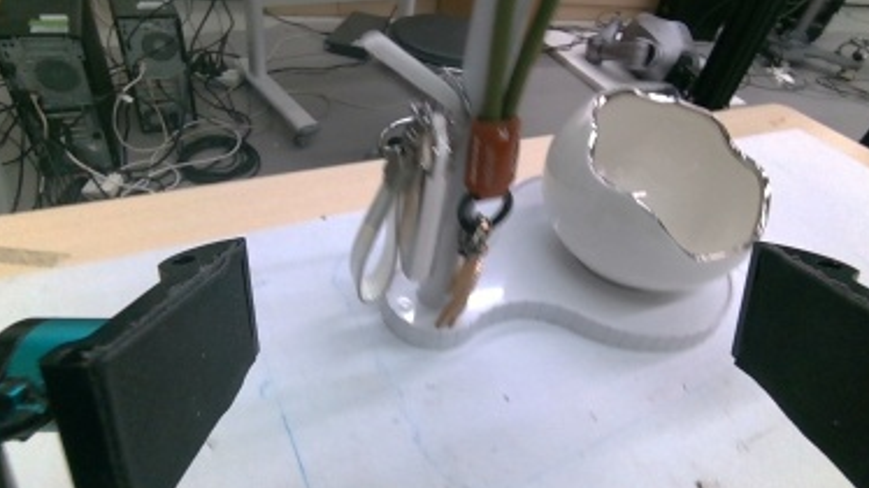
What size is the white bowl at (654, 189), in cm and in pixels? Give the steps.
True span ≈ 12.1 cm
Edges: (574, 115), (728, 270)
Span in pixels = √((728 − 574)² + (270 − 115)²) = 218 px
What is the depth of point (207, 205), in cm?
36.2
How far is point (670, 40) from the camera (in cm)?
217.0
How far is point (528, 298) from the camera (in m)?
0.30
